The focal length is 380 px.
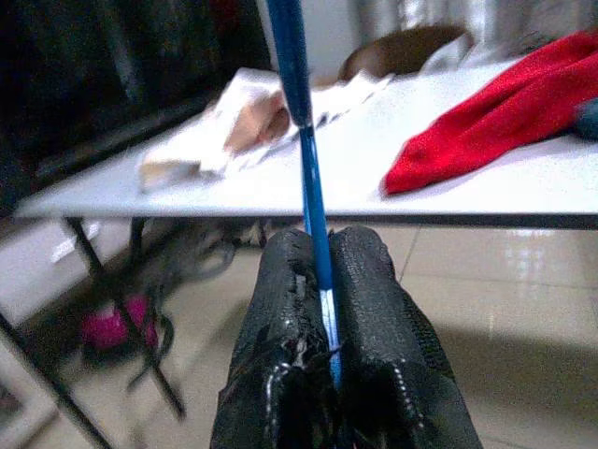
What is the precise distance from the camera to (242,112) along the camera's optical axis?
24.27 inches

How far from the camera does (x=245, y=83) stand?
0.65m

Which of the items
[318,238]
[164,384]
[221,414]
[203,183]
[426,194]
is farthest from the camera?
[164,384]

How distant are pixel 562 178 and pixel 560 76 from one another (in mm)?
125

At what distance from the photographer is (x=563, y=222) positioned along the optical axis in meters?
0.29

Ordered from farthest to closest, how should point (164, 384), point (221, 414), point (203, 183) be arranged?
point (164, 384) > point (203, 183) > point (221, 414)

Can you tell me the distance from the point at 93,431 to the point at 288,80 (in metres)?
0.90

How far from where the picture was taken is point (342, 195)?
1.335 feet

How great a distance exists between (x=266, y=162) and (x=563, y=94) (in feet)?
1.24

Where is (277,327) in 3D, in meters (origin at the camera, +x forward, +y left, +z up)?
(0.061, 0.004, -0.018)

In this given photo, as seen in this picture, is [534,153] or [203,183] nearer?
[534,153]

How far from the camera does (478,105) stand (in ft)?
1.35

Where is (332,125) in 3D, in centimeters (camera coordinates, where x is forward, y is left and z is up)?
(68.9, -5.9, 17.1)

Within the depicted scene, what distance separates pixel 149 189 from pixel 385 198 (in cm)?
39.7

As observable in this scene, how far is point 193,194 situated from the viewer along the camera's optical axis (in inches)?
20.80

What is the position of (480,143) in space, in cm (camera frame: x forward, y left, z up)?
(40.1, -19.3, 8.1)

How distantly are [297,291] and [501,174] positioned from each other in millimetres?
360

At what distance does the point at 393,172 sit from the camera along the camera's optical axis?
1.254 ft

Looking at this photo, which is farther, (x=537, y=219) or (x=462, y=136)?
(x=462, y=136)

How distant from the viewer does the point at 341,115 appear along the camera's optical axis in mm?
749

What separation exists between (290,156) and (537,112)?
1.056 ft

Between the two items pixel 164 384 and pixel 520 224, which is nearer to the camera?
pixel 520 224

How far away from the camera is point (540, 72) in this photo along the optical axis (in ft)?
1.29
